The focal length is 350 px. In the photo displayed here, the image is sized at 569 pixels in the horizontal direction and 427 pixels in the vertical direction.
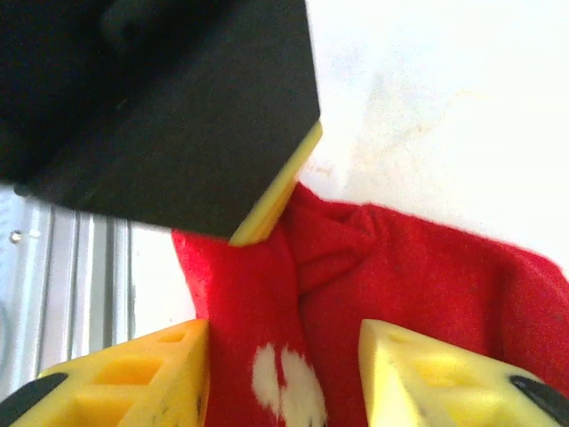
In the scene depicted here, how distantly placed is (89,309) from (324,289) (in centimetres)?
14.6

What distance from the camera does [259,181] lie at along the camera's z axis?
7.5 centimetres

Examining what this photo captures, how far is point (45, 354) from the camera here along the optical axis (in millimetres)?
198

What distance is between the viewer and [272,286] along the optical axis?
101 millimetres

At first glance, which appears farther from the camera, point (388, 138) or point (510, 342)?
point (388, 138)

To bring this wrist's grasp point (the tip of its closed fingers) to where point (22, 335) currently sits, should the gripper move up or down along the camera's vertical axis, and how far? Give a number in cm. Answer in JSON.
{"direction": "down", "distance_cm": 4.1}

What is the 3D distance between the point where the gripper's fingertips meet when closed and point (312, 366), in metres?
0.017

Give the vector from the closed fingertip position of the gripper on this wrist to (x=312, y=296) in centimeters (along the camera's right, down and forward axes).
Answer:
(0.8, -0.7, 1.7)

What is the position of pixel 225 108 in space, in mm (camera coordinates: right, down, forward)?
(-10, -18, 60)

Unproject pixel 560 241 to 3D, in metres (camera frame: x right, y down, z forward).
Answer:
(0.074, 0.007, 0.093)

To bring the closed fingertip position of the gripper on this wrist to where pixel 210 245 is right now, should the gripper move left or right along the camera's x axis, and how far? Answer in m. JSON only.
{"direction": "left", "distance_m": 0.021}

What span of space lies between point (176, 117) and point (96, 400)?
0.163ft

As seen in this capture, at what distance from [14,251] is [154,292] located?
0.151 m

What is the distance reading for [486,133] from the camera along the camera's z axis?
10.9cm

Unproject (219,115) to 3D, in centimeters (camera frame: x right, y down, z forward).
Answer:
(-1.1, -1.7, 6.0)

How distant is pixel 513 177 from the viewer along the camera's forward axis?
0.335 ft

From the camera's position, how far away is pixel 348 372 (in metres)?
0.101

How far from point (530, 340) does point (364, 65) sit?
109 millimetres

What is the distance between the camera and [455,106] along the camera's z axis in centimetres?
11.6

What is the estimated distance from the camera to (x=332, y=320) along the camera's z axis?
4.20 inches

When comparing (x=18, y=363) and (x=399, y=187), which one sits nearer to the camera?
(x=399, y=187)

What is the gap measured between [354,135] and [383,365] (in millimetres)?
86

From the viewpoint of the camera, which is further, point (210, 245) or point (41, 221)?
point (41, 221)

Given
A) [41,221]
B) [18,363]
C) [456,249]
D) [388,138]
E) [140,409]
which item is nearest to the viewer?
[140,409]

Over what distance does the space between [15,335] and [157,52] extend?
0.236 metres

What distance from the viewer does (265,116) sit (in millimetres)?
68

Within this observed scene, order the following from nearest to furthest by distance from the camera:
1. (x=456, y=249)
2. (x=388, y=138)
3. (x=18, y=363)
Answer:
(x=456, y=249)
(x=388, y=138)
(x=18, y=363)
